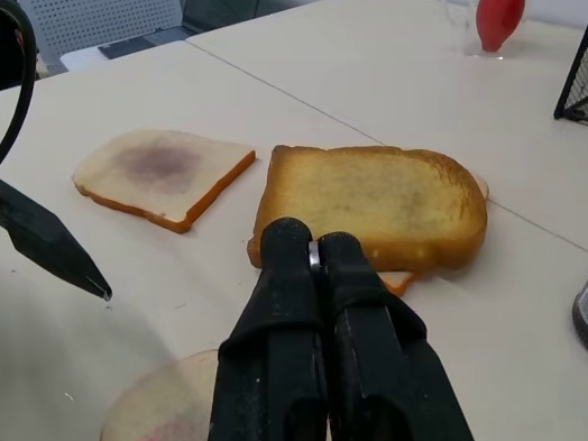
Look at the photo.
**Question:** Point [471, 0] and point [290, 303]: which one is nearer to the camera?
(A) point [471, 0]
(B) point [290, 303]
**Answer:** (B) point [290, 303]

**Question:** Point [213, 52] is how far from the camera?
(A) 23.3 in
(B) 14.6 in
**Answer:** (A) 23.3 in

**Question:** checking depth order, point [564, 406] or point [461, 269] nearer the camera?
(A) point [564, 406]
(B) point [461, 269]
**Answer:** (A) point [564, 406]

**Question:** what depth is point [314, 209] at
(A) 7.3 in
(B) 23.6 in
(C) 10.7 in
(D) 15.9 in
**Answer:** (C) 10.7 in

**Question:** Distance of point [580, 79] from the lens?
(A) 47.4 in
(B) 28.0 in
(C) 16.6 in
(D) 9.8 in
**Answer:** (C) 16.6 in

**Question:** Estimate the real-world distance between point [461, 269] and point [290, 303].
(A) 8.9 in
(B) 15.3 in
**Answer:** (A) 8.9 in

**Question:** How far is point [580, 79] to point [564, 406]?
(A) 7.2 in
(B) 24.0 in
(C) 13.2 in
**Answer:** (C) 13.2 in

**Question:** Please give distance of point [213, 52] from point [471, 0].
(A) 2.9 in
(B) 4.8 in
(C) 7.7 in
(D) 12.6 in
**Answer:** (D) 12.6 in

